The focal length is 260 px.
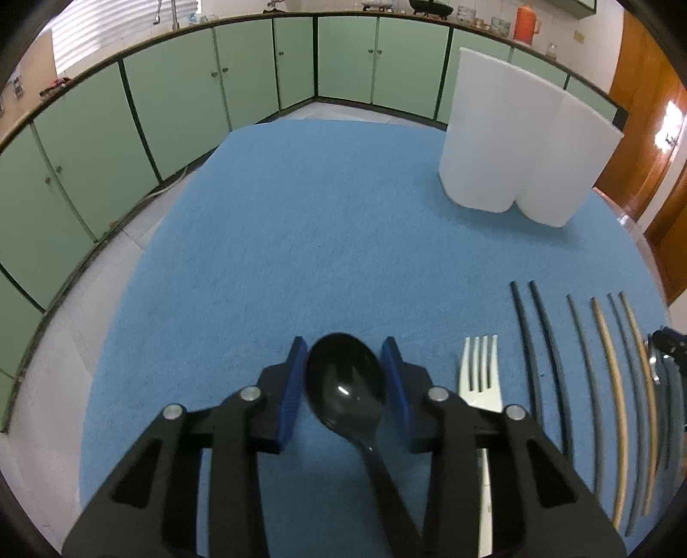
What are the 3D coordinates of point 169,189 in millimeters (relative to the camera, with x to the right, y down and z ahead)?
(-880, -465, 1054)

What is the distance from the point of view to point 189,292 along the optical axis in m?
0.14

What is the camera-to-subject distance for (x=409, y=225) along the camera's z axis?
0.18 metres

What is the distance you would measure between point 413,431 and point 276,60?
184.7 centimetres

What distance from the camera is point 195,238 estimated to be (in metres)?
0.17

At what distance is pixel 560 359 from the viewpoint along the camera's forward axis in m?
0.12

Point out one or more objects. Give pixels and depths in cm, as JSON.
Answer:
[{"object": "blue worktop", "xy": [300, 241], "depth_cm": 16.8}, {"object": "white fork", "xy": [484, 398], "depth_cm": 10.2}, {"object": "black spoon", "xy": [343, 382], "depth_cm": 9.4}]

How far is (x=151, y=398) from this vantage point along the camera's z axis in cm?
10.4

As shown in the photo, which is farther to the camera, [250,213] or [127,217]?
[127,217]

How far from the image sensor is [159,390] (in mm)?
108

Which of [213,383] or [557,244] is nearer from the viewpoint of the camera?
[213,383]

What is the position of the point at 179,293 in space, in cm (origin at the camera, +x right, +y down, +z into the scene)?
(-10.4, 0.8, 14.3)

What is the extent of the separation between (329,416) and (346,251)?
0.334 ft

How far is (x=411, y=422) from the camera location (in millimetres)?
64

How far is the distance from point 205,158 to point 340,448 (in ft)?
4.98

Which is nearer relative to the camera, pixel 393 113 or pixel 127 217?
pixel 127 217

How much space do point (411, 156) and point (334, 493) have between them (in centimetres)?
27.4

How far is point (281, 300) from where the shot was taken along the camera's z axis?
143 millimetres
